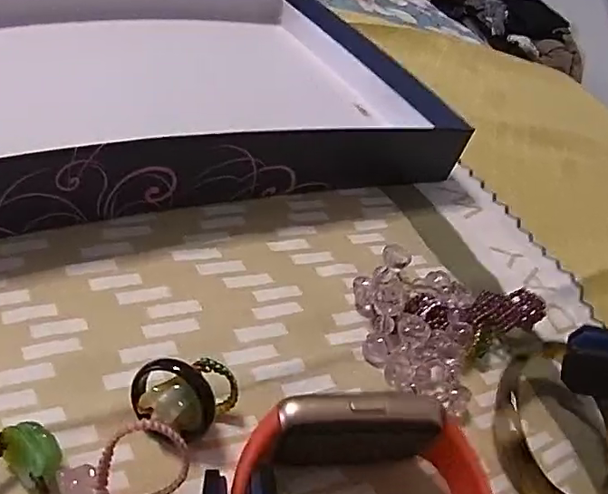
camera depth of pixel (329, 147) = 23.3 cm.
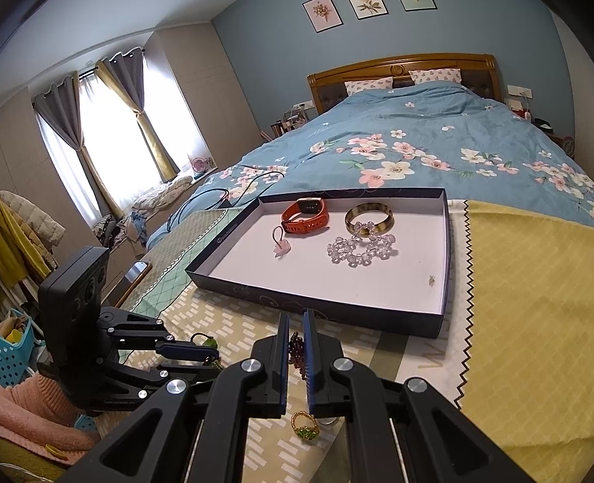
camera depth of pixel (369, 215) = 30.8 cm.
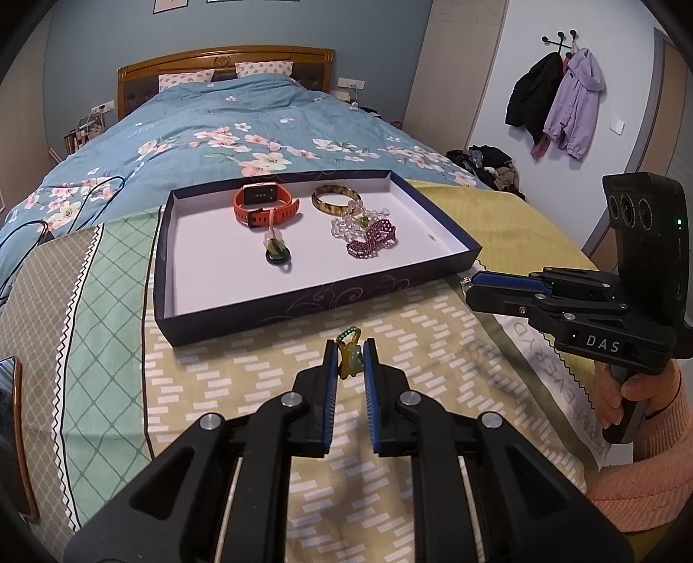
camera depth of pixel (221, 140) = 56.6 cm.
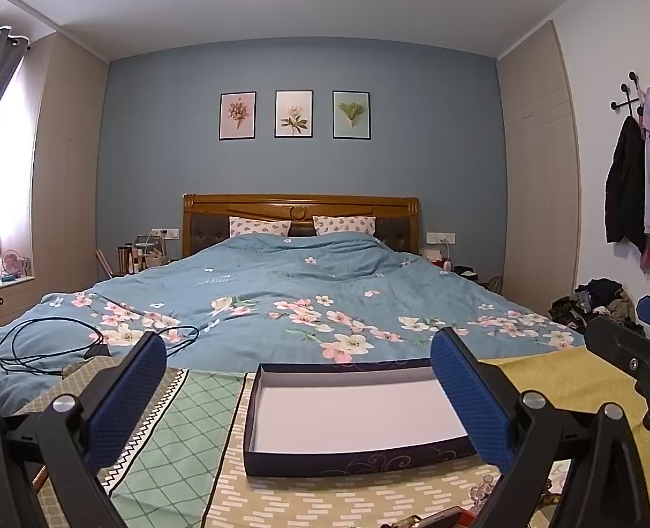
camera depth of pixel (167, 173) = 241.1 cm.
